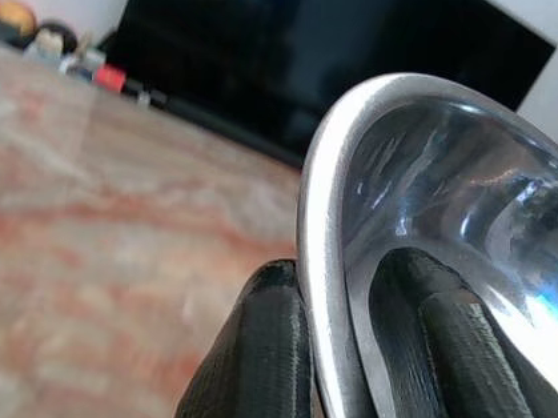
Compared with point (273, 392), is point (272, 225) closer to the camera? no
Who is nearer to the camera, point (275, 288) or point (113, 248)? point (275, 288)
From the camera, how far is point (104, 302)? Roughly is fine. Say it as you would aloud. three hundred forty-five millimetres
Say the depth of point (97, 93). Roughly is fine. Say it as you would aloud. seven hundred ninety-three millimetres
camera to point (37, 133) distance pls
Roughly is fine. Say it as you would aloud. five hundred forty-six millimetres
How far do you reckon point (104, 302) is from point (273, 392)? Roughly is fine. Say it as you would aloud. three hundred seven millimetres
